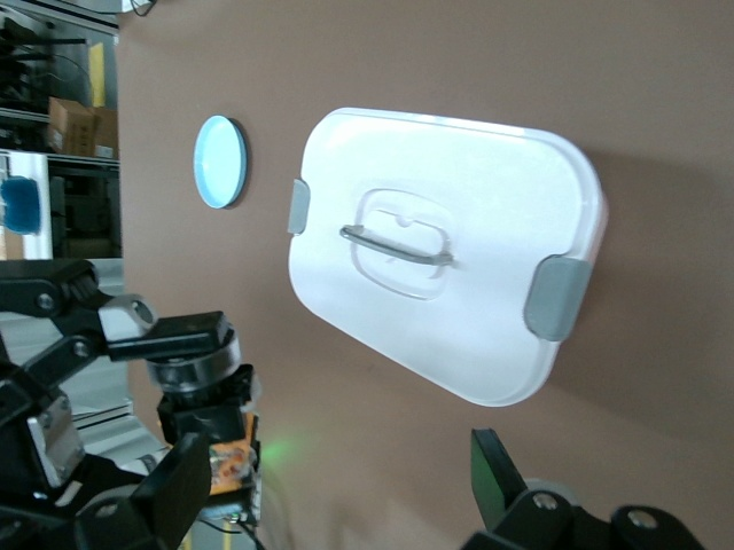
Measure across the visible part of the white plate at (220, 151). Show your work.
Actual size ≈ 18.5 cm
Edges: (220, 116), (220, 207)
Apparent size = 207 - 116 = 91 px
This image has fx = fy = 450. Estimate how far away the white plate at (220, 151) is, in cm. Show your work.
Distance = focal length · actual size / apparent size = 450 · 18.5 / 91 = 91.5 cm
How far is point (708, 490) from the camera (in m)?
0.409
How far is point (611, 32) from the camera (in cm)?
42.9
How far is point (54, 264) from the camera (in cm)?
38.9
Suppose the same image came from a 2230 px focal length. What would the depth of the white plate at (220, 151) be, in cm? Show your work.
Distance = focal length · actual size / apparent size = 2230 · 18.5 / 91 = 453.4 cm
